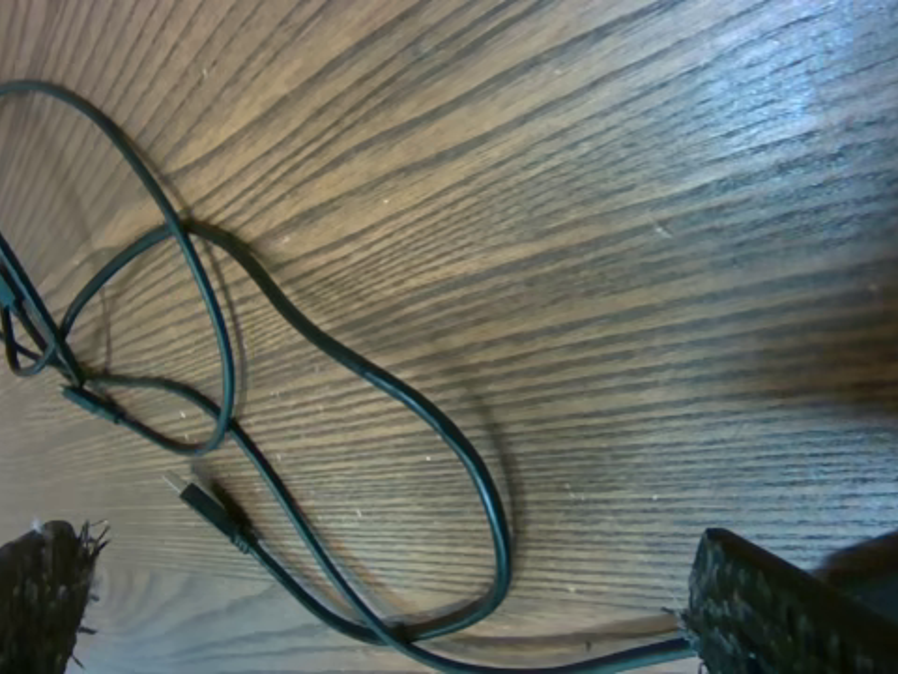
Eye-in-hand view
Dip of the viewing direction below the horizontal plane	51°
